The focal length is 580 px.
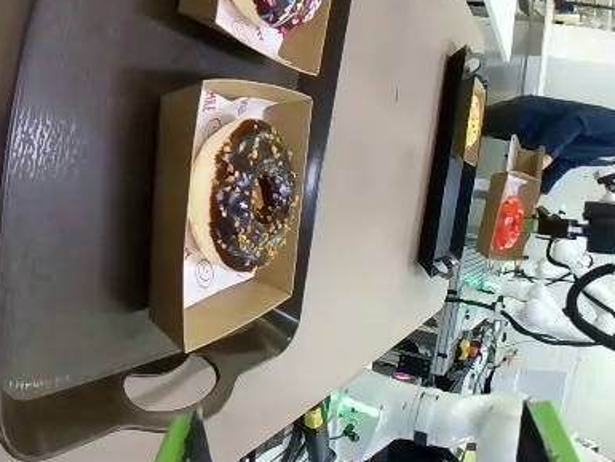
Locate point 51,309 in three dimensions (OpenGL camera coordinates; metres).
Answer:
(-0.124, -0.037, -0.260)

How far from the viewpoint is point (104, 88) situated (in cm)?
26.6

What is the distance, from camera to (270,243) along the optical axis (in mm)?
369

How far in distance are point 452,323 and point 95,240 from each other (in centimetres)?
237.8

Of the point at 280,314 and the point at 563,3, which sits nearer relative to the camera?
the point at 280,314

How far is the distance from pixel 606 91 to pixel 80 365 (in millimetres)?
4885

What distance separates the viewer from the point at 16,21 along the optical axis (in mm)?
213

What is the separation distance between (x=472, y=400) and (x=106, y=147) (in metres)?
1.00

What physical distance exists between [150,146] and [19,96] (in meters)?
0.09

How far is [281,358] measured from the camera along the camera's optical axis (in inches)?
20.11

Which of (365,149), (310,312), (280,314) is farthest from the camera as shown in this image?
(365,149)

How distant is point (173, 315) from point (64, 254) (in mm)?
71

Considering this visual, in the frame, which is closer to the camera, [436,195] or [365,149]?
[365,149]

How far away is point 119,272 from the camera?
30.0 cm

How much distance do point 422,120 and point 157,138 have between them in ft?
1.82

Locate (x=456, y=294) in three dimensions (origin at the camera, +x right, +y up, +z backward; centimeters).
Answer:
(65.4, -28.5, -249.3)

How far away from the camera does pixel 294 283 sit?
0.45m

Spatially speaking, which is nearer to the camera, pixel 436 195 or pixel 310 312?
pixel 310 312

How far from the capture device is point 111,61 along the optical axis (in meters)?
0.27

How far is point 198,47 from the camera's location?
325 mm

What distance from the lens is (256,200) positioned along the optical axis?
351 mm

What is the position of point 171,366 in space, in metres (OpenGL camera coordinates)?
(-0.086, -0.084, -0.350)

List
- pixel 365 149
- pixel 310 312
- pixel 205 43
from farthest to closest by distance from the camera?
pixel 365 149 → pixel 310 312 → pixel 205 43
